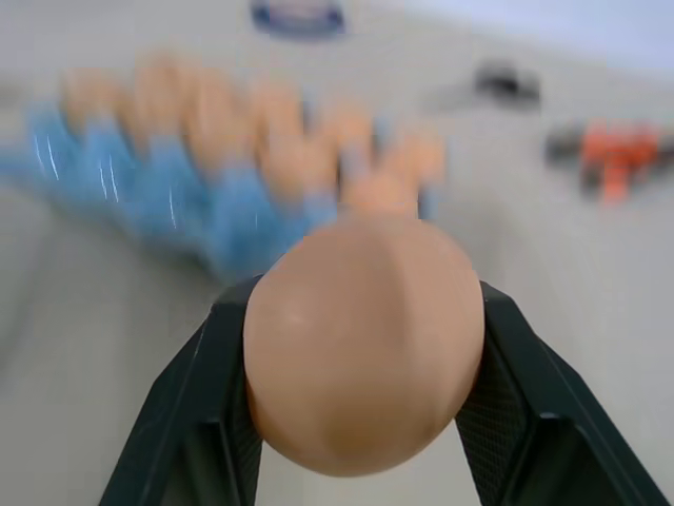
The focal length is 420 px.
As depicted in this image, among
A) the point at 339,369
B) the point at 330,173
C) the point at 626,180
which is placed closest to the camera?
the point at 339,369

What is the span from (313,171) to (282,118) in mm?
54

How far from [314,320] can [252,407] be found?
1.8 centimetres

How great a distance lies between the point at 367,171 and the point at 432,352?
16.8cm

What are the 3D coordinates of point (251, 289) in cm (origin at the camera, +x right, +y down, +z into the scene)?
(-1.5, 0.7, 8.0)

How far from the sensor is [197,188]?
20.0 cm

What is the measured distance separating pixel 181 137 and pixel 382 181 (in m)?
0.107

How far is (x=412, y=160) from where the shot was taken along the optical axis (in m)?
0.240

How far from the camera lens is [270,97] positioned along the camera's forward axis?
0.784ft

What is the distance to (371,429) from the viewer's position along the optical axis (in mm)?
61

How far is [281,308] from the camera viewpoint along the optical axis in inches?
2.61

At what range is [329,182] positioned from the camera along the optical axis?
0.654 ft

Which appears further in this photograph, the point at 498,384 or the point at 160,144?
the point at 160,144

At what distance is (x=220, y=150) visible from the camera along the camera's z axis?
0.664 ft

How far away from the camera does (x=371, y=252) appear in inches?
2.70

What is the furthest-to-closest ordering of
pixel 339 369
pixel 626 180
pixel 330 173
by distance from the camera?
1. pixel 626 180
2. pixel 330 173
3. pixel 339 369

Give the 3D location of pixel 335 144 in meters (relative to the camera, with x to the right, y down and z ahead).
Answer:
(0.003, -0.058, 0.220)

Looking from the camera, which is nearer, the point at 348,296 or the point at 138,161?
the point at 348,296

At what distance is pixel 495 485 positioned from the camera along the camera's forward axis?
66mm

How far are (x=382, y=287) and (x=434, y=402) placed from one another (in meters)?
0.019

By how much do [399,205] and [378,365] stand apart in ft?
0.527

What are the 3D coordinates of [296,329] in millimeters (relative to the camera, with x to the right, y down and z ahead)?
(-5, 12, 63)

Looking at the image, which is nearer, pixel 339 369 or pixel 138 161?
pixel 339 369
